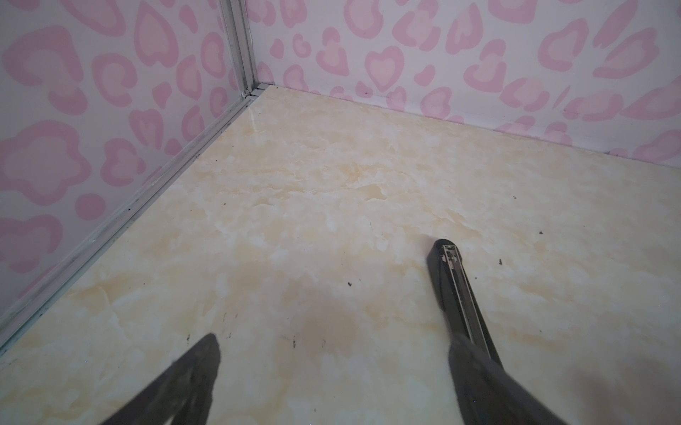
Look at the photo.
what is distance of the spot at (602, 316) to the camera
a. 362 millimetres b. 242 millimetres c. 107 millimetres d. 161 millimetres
b
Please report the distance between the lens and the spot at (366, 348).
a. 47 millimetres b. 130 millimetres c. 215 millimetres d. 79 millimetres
c
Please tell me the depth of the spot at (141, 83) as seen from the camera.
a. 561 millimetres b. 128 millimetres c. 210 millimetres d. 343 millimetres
d
